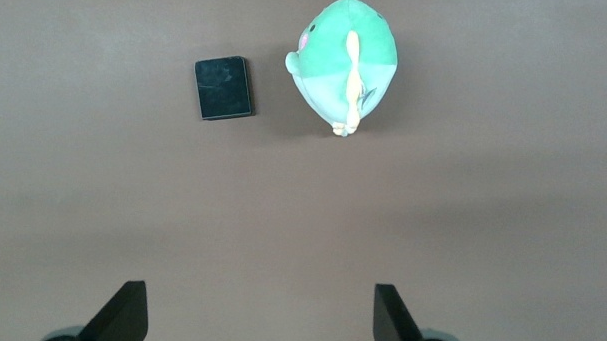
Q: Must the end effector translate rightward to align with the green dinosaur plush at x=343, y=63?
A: yes
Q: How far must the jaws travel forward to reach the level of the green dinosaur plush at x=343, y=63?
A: 226mm
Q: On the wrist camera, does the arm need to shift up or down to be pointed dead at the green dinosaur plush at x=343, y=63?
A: up
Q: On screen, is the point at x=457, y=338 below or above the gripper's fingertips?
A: below
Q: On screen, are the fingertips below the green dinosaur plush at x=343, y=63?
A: yes
